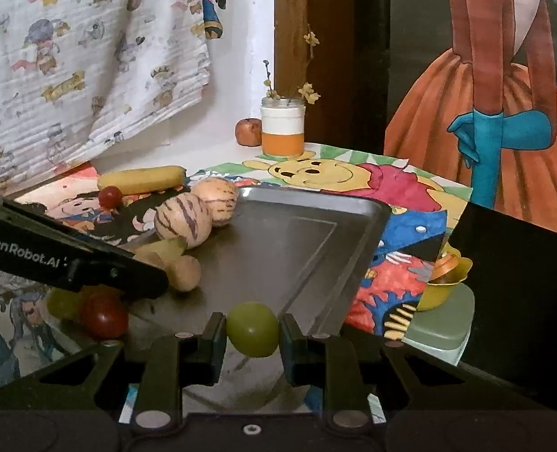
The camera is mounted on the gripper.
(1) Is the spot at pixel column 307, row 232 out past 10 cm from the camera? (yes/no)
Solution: yes
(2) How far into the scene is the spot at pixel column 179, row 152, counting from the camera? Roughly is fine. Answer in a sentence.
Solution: It's roughly 62 cm from the lens.
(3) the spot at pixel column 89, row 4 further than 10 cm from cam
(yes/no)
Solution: yes
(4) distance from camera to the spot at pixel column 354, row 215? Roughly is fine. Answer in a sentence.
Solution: Its depth is about 36 cm.
